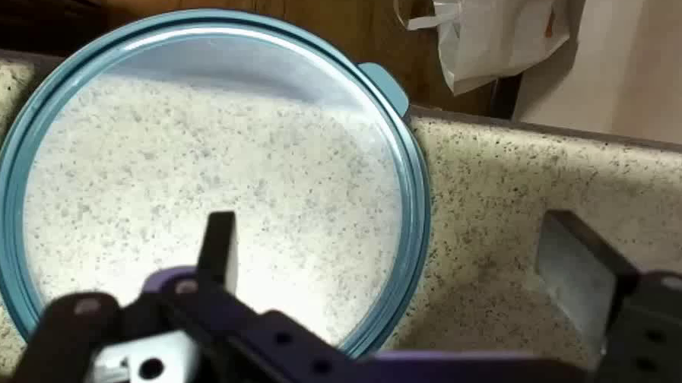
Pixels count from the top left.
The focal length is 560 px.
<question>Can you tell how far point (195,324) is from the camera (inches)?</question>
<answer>4.0 in</answer>
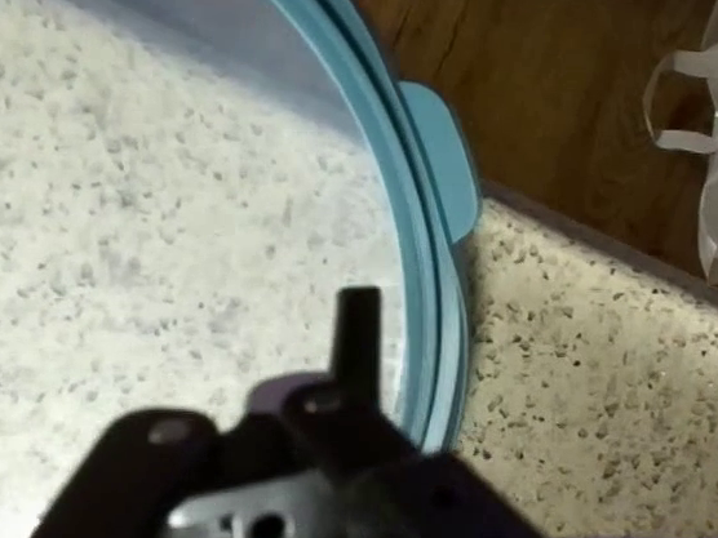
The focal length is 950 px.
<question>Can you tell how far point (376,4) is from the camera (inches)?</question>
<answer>43.1 in</answer>
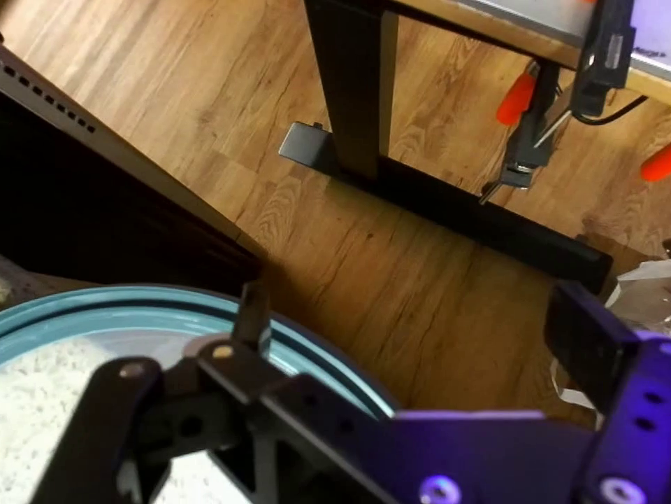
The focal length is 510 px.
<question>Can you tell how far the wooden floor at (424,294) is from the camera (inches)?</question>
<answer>41.5 in</answer>
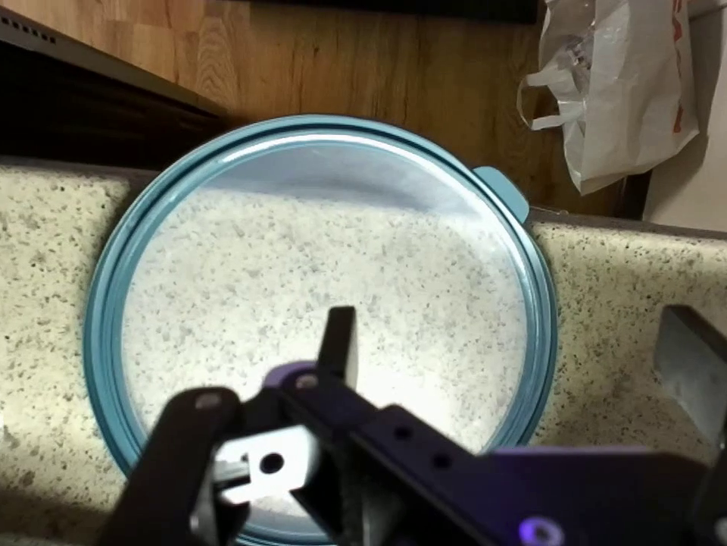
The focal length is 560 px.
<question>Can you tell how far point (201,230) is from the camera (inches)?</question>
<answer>14.1 in</answer>
